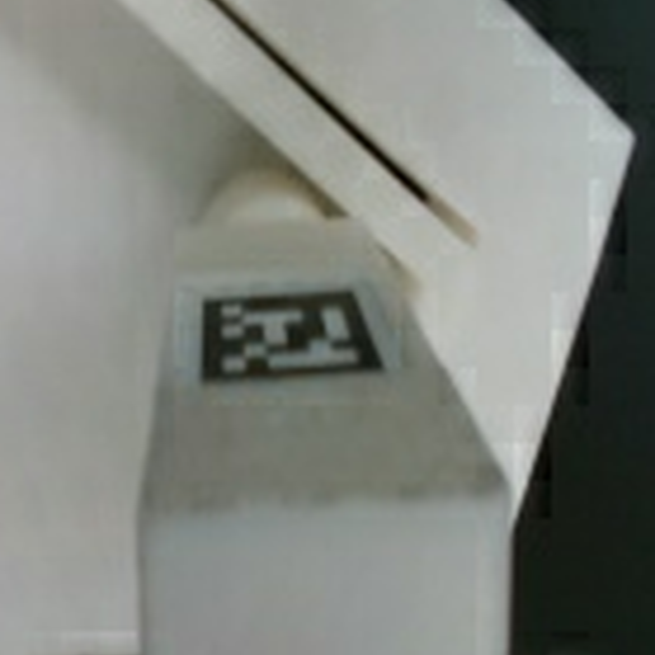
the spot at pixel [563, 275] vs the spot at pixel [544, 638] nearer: the spot at pixel [563, 275]
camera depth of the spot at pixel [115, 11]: 0.138 metres
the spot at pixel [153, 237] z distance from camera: 0.144 metres
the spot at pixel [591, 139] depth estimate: 0.129 metres
